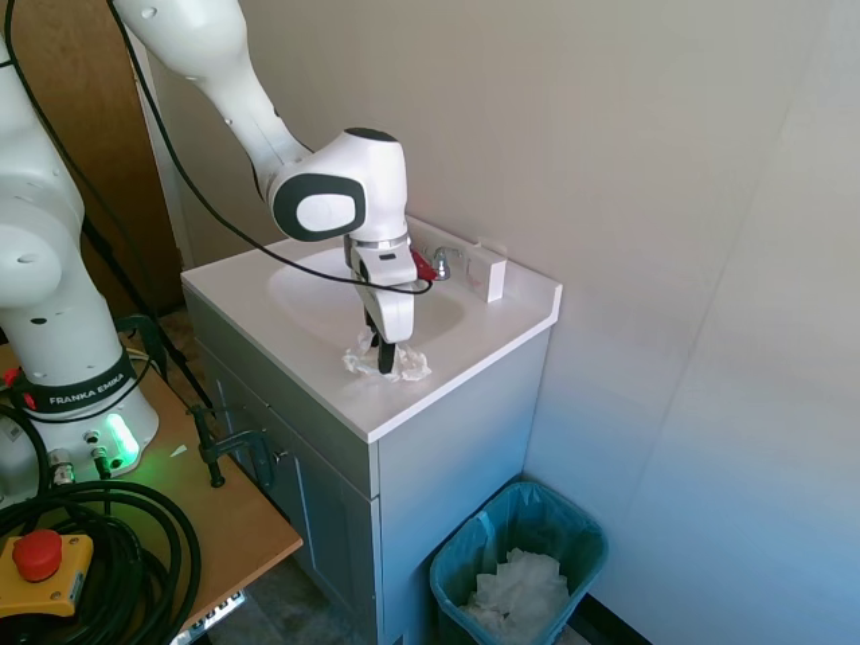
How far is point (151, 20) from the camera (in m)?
0.485
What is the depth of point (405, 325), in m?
0.692
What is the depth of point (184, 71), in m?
0.541
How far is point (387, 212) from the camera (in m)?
0.672
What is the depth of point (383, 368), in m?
0.791
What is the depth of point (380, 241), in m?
0.685
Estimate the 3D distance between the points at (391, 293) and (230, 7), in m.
0.345
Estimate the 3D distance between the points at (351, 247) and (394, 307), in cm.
10.1
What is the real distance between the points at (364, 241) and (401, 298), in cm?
8.9
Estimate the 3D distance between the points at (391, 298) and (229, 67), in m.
0.315
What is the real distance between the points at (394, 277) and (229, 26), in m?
0.316
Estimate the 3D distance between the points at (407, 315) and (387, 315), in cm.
2.7
